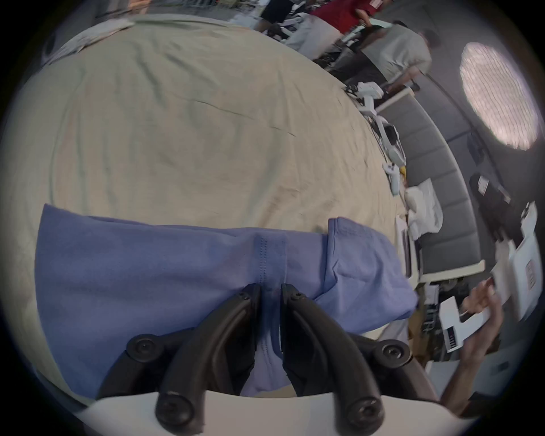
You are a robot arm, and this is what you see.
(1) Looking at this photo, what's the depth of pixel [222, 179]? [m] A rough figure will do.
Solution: Pixel [222, 179] sits about 0.13 meters away.
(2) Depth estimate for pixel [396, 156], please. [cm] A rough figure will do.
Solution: I'd estimate 53 centimeters.
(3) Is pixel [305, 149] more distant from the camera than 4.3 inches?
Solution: yes
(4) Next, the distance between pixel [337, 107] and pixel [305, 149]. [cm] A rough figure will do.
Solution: My estimate is 33 centimeters.
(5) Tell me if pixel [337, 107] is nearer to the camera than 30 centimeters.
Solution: no
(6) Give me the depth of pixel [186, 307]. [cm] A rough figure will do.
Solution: I'd say 8 centimeters.
